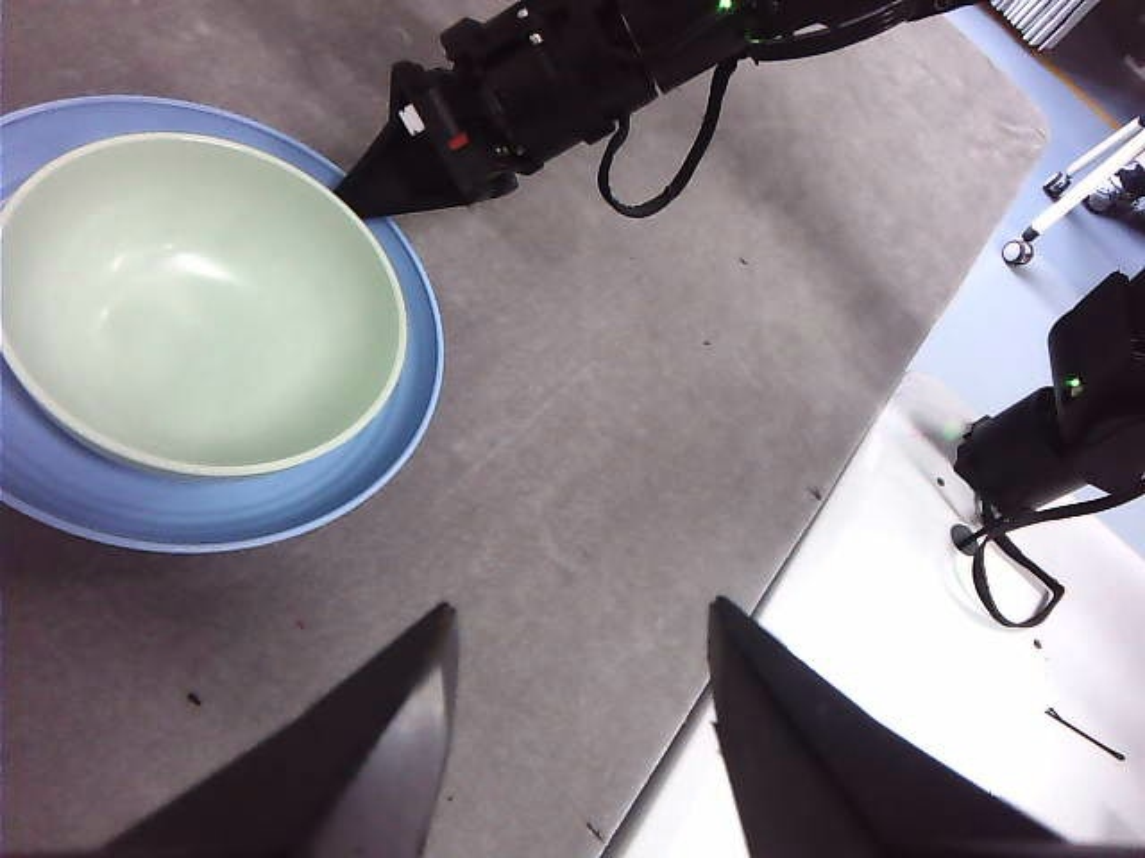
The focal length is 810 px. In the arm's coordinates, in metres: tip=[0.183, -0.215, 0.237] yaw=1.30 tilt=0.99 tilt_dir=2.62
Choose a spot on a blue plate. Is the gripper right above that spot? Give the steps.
Blue plate: at (81, 492)
Where the gripper would land: (375, 827)
Error right in the image ~ -0.115 m
Error up in the image ~ 0.088 m
Image right, in the arm's axes = (cos(yaw), sin(yaw)) = (cos(1.30), sin(1.30)) = (0.267, 0.964)
Image up, in the arm's axes = (-sin(yaw), cos(yaw)) = (-0.964, 0.267)
Move = error right * image right + error up * image up = -0.115 * (0.267, 0.964) + 0.088 * (-0.964, 0.267) = (-0.116, -0.087) m
New position = tip + move = (0.183, -0.215) + (-0.116, -0.087) = (0.067, -0.302) m
Length of the move = sqrt((-0.116)**2 + (-0.087)**2) = 0.145 m
Lined up (within 0.02 m)? 0.145 >= 0.02, so no
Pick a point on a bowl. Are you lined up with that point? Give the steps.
Bowl: at (204, 311)
Where the gripper would land: (375, 827)
Error right in the image ~ -0.098 m
Error up in the image ~ 0.178 m
Image right, in the arm's axes = (cos(yaw), sin(yaw)) = (cos(1.30), sin(1.30)) = (0.267, 0.964)
Image up, in the arm's axes = (-sin(yaw), cos(yaw)) = (-0.964, 0.267)
Move = error right * image right + error up * image up = -0.098 * (0.267, 0.964) + 0.178 * (-0.964, 0.267) = (-0.198, -0.047) m
New position = tip + move = (0.183, -0.215) + (-0.198, -0.047) = (-0.015, -0.262) m
Length of the move = sqrt((-0.198)**2 + (-0.047)**2) = 0.204 m
Lined up (within 0.02 m)? 0.204 >= 0.02, so no
